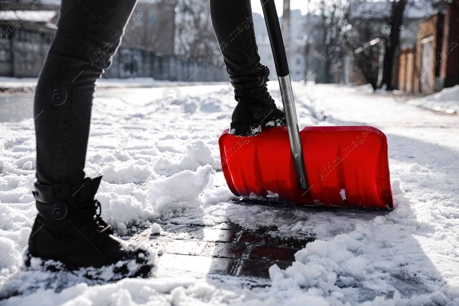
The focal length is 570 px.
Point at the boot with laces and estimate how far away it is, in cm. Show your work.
Pixel: (82, 232)
Endpoints: (33, 194), (147, 275)
Apparent size = √((147 - 33)² + (275 - 194)²) = 140 px
True size ≈ 29.0 cm
Depth = focal length × true size / apparent size = 570 × 29.0 / 140 = 118.1 cm
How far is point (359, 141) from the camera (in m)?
1.45
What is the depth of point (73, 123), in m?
1.18
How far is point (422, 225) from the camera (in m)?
1.42
